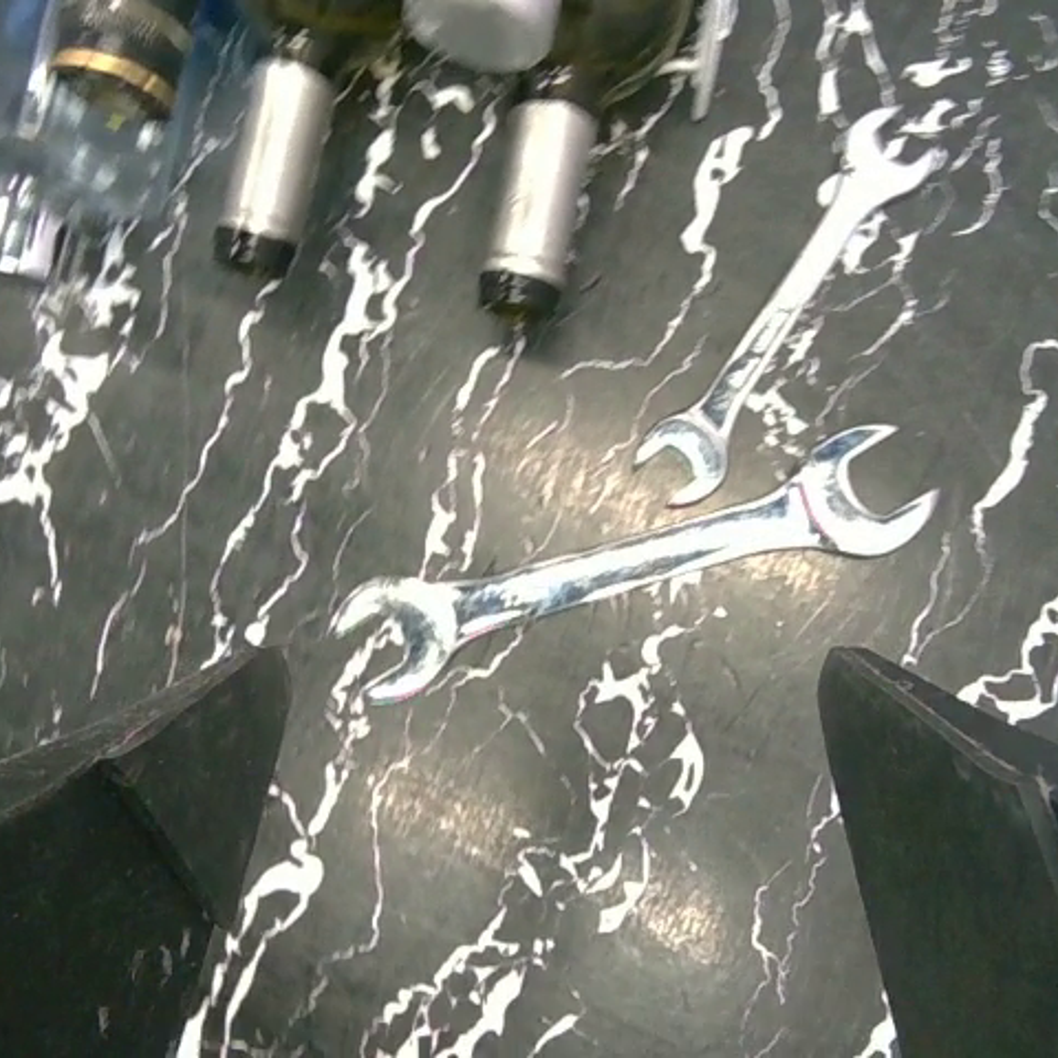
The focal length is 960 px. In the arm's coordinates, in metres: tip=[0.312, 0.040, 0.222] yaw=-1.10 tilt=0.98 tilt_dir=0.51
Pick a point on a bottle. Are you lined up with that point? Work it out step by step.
Bottle: pixel (261, 236)
Where the gripper would land, going straight down: (581, 648)
Error right in the picture ≈ -0.105 m
Error up in the picture ≈ 0.138 m
Picture right, in the arm's axes = (cos(yaw), sin(yaw)) = (cos(-1.10), sin(-1.10)) = (0.454, -0.891)
Picture up, in the arm's axes = (-sin(yaw), cos(yaw)) = (0.891, 0.454)
Move = error right × picture right + error up × picture up = -0.105 × (0.454, -0.891) + 0.138 × (0.891, 0.454) = (0.075, 0.156) m
Target = tip + move = (0.312, 0.040) + (0.075, 0.156) = (0.387, 0.196) m
Length of the move = √(0.075² + 0.156²) = 0.173 m
Lined up (within 0.02 m)? 0.173 ≥ 0.02, so no
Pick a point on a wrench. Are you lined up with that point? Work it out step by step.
Wrench: pixel (882, 177)
Where the gripper would land, going straight down: (581, 648)
Error right in the picture ≈ 0.116 m
Error up in the picture ≈ 0.175 m
Picture right, in the arm's axes = (cos(yaw), sin(yaw)) = (cos(-1.10), sin(-1.10)) = (0.454, -0.891)
Picture up, in the arm's axes = (-sin(yaw), cos(yaw)) = (0.891, 0.454)
Move = error right × picture right + error up × picture up = 0.116 × (0.454, -0.891) + 0.175 × (0.891, 0.454) = (0.209, -0.024) m
Target = tip + move = (0.312, 0.040) + (0.209, -0.024) = (0.521, 0.016) m
Length of the move = √(0.209² + (-0.024)²) = 0.210 m
Lined up (within 0.02 m)? 0.210 ≥ 0.02, so no
